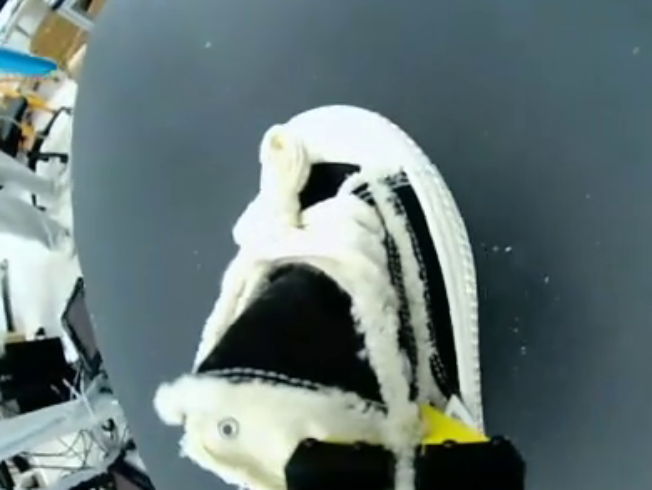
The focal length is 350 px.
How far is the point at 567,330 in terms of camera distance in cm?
16.1

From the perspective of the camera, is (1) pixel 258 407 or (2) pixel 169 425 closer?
(1) pixel 258 407

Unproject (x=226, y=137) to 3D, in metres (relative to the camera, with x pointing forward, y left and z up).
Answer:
(0.249, 0.077, 0.079)

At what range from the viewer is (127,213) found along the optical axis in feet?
0.93

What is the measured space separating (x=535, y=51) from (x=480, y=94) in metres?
0.06

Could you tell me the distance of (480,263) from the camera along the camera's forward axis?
182 mm

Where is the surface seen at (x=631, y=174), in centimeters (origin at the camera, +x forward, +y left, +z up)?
(15.3, -18.3, 4.9)

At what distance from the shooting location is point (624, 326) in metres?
0.15

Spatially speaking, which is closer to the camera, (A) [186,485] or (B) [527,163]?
(B) [527,163]

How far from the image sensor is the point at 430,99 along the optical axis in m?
0.20

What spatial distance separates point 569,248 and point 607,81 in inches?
4.96

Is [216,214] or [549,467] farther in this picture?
[216,214]

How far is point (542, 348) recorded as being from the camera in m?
0.17

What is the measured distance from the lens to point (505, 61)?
0.19 m

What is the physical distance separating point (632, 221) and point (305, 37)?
0.861ft

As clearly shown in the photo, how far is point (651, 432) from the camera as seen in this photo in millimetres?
129

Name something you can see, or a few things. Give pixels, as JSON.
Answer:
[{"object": "shoe", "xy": [343, 293]}]

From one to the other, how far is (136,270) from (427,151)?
0.814 ft
